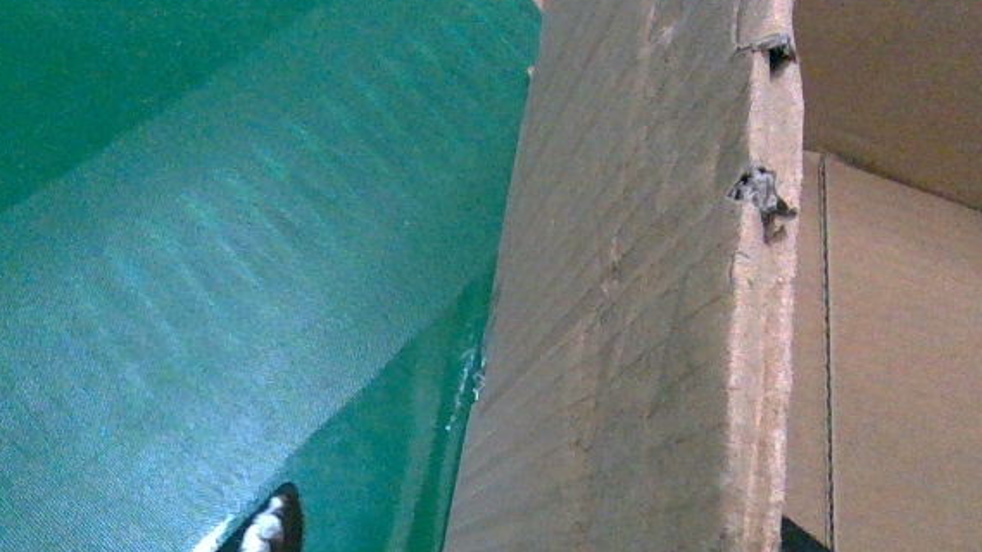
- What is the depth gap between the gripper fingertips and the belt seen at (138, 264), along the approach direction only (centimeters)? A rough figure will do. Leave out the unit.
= 18
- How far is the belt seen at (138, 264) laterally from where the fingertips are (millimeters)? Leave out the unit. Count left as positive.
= 129
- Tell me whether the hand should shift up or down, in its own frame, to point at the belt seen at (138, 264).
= down
